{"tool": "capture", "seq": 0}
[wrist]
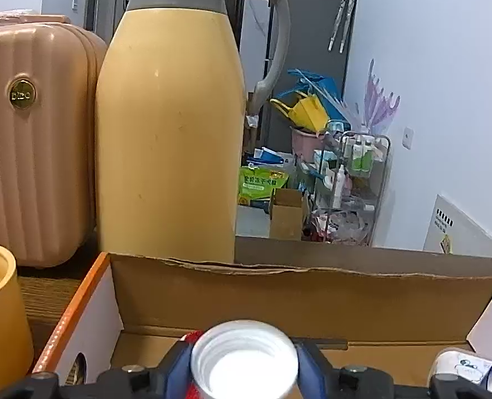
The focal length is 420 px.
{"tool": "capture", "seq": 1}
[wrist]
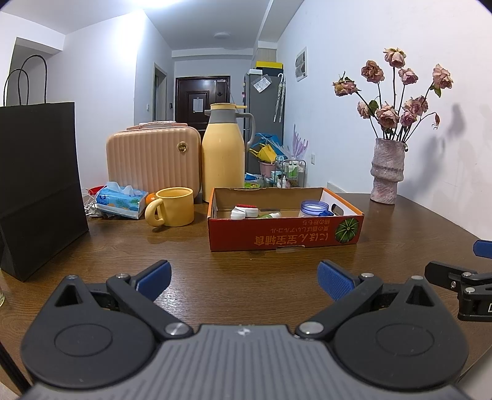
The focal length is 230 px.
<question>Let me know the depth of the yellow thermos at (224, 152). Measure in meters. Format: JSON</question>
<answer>{"result_m": 0.674}</answer>
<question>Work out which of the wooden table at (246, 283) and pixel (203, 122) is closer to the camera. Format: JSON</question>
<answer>{"result": "wooden table at (246, 283)"}</answer>
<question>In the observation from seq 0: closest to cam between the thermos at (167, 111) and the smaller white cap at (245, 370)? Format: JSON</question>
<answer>{"result": "smaller white cap"}</answer>
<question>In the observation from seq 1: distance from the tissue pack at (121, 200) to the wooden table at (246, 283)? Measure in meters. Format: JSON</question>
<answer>{"result_m": 0.415}</answer>
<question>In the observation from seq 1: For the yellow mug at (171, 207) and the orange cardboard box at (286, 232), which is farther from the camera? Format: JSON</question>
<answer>{"result": "yellow mug"}</answer>
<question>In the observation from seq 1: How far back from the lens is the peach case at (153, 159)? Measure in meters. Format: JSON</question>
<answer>{"result_m": 0.646}</answer>
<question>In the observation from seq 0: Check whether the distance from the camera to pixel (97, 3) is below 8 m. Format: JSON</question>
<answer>{"result": true}</answer>
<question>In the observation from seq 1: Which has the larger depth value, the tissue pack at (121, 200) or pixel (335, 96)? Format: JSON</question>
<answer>{"result": "pixel (335, 96)"}</answer>
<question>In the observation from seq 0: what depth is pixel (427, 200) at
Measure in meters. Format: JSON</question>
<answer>{"result_m": 1.505}</answer>
